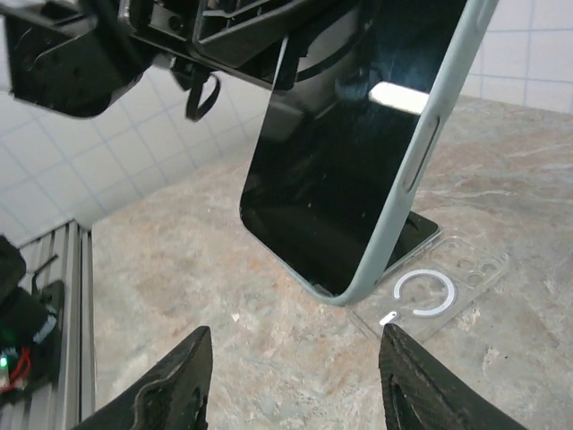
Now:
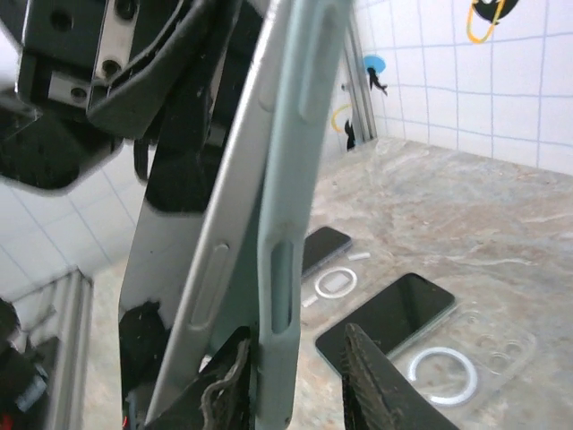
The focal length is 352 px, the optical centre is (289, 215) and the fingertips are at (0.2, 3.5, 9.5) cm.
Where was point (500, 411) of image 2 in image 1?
[473, 318]
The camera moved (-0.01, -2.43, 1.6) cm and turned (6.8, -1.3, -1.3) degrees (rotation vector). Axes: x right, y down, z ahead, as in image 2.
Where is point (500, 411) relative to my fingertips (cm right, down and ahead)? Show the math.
Match in image 1: (473, 318)
Lens distortion: small
With the camera's turn undone = (473, 318) rotated by (-6.8, 1.3, 1.3) degrees = (489, 371)
Disparity in y = 371 - 411 = -40 px
Pixels from centre = 371 - 215 = 156 px
Depth = (focal length × move down - pixels from centre × move ahead) / disparity = (352 × (-2.43) - 156 × 1.6) / (-40) = (-855.36 - 249.6) / (-40) = -1104.96 / (-40) = 27.6 cm
Right of the camera ≈ 16.8 cm
Down from the camera ≈ 15.7 cm
Offset = (right, down, depth) - fingertips = (16.8, 15.7, 27.6) - (0.2, 3.5, 9.5) = (16.6, 12.2, 18.1) cm
Is that point where the fingertips would close? no
